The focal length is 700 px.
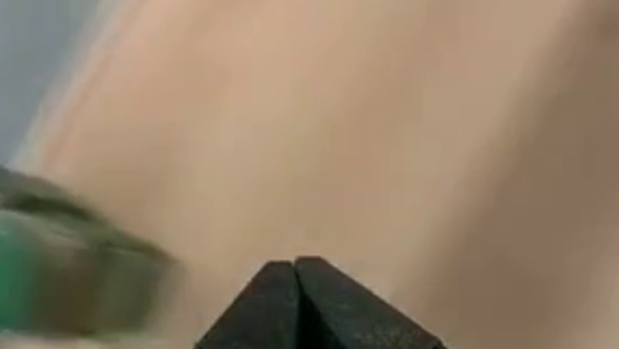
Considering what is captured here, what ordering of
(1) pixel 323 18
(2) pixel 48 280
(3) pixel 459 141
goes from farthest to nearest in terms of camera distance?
(1) pixel 323 18, (3) pixel 459 141, (2) pixel 48 280

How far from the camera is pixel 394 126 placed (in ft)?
1.003

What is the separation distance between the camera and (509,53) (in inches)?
11.74

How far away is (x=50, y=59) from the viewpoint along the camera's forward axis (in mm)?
1392

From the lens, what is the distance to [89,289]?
0.258 m

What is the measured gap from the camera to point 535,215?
1.069 feet

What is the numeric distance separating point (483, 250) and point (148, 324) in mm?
157

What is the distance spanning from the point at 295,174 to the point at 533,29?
11.5 centimetres

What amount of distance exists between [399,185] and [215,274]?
9.0cm

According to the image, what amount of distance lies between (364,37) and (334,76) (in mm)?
22

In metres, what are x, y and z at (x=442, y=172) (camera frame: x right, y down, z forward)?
(0.054, -0.001, 0.298)

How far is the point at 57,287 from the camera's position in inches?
9.39

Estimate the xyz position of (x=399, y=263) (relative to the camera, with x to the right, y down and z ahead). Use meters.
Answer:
(0.036, 0.037, 0.296)

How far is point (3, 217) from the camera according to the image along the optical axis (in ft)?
0.788

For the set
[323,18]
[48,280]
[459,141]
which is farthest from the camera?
[323,18]

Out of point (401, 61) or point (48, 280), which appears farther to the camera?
point (401, 61)

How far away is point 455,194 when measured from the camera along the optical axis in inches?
11.60

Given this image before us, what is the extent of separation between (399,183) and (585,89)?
0.323ft

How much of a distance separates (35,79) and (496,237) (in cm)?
127.1

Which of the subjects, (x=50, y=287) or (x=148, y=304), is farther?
(x=148, y=304)

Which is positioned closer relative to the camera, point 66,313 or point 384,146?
point 66,313

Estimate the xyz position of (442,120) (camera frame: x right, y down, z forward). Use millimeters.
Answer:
(54, -23, 301)

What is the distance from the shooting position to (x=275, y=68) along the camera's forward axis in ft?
1.064
